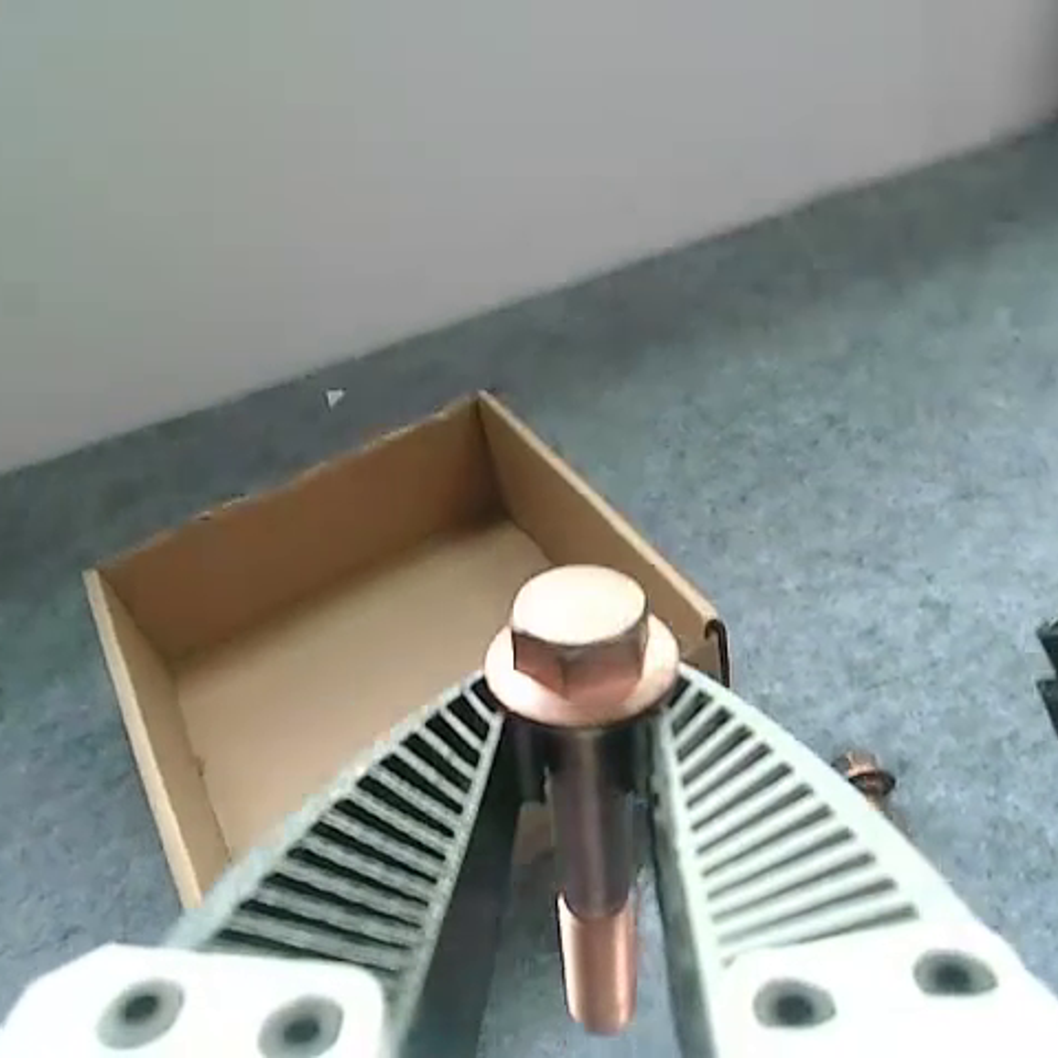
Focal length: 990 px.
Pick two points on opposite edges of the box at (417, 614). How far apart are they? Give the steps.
Real span ≈ 15.3 cm
Endpoints: (131, 735), (629, 525)
Span in pixels = √((629 - 131)² + (735 - 525)²) = 540 px
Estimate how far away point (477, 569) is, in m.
0.379
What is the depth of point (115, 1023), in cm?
7.2
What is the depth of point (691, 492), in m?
0.399
